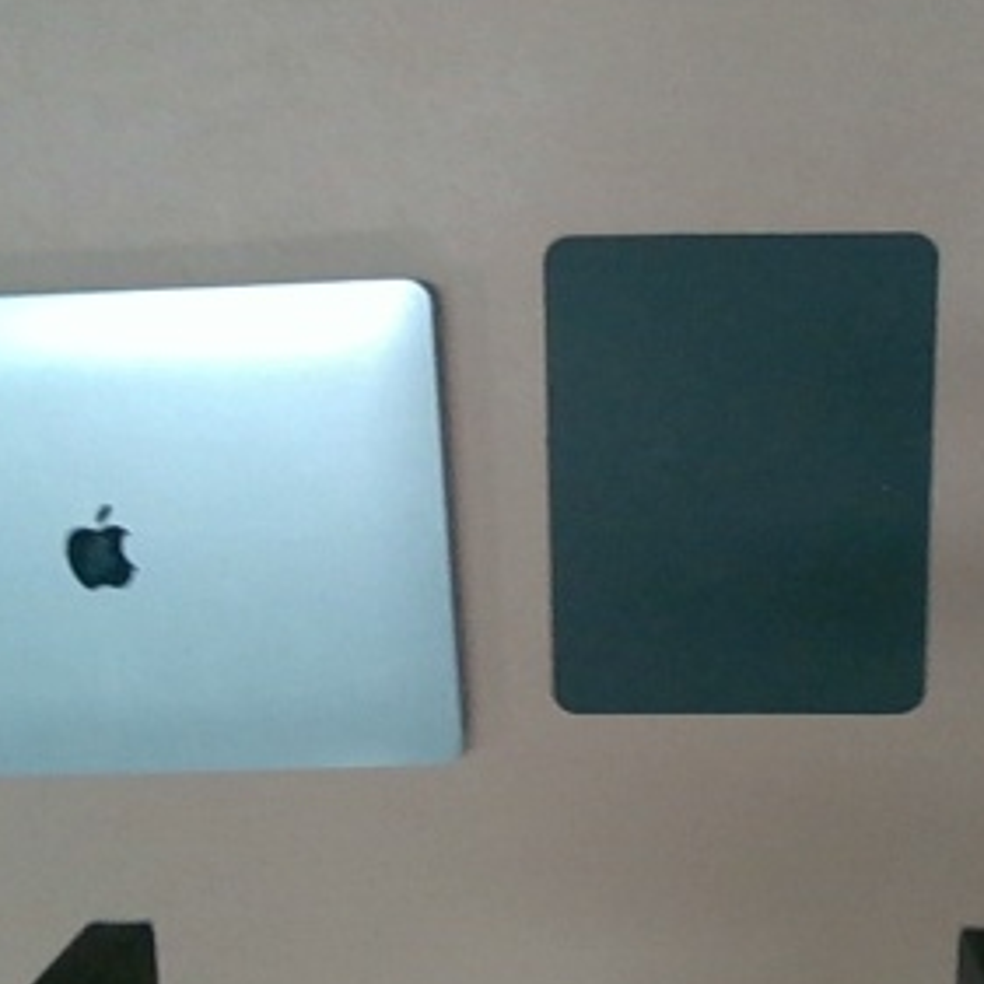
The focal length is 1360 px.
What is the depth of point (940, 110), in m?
0.55
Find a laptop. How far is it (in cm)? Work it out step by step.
Position in the image: (127, 530)
Endpoints: (79, 296), (100, 772)
Apparent size = sqrt((100 - 79)^2 + (772 - 296)^2) = 476 px
Physical size ≈ 21.1 cm
Depth = focal length * physical size / apparent size = 1360 * 21.1 / 476 = 60.3 cm
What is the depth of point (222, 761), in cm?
60.5
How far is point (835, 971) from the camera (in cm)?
62.6
